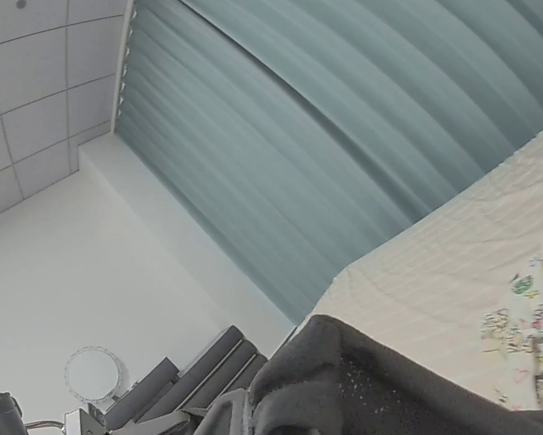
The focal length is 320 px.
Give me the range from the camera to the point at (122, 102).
Approximately 288.2 cm.
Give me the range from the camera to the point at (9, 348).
Approximately 209.8 cm.
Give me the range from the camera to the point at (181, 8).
Approximately 194.8 cm.
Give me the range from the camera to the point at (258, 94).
Approximately 198.9 cm.
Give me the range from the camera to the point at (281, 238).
Approximately 256.0 cm.
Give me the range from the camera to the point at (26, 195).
Approximately 276.3 cm.
